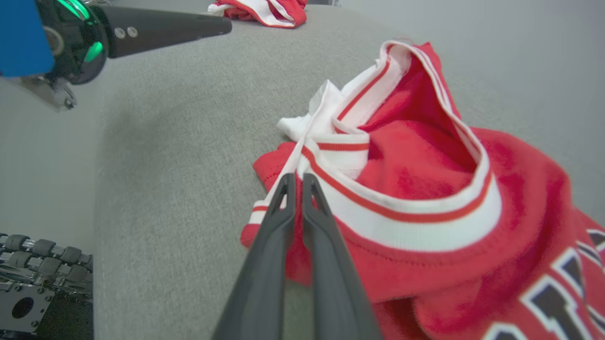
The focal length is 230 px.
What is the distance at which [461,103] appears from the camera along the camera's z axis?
0.24 m

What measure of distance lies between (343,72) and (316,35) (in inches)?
3.78

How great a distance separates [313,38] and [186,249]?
0.917 feet

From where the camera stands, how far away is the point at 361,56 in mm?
271

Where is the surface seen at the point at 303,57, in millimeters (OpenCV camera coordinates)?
(3, -121, 258)

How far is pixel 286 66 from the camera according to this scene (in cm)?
24.4

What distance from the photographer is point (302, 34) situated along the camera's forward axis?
30.0 cm

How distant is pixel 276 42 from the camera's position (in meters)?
0.28

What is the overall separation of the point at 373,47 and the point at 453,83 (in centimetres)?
10.6

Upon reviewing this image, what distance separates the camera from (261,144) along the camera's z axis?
17.1 centimetres

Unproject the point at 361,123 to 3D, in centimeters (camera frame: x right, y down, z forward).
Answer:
(4.4, -3.1, 17.0)

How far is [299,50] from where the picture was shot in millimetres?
268

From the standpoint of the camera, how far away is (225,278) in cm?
11.6

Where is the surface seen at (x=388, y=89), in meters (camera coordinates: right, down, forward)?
(0.065, -0.058, 0.174)

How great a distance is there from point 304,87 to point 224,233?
0.502ft

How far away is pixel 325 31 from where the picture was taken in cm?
31.1
